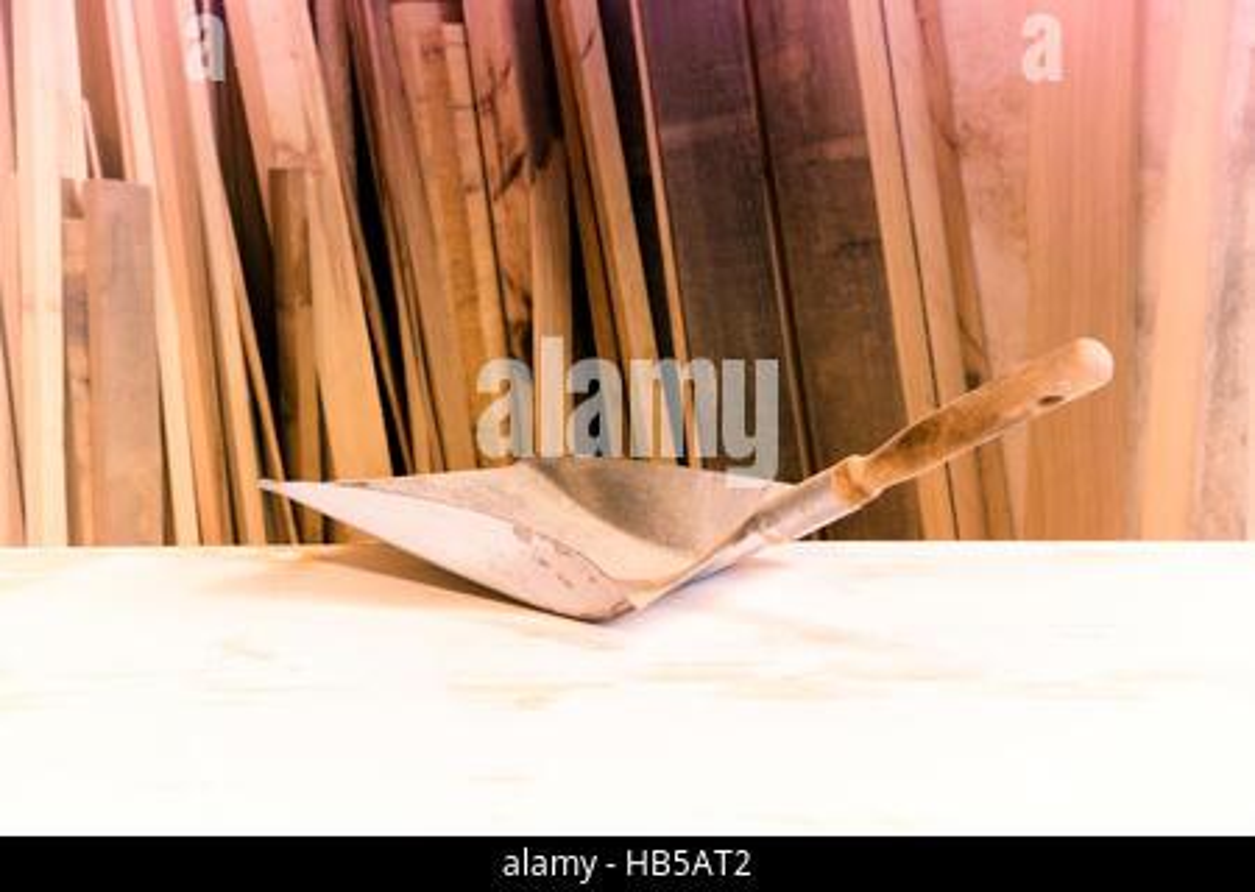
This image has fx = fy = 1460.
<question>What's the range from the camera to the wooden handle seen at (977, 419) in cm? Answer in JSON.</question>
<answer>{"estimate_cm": 56.4}</answer>
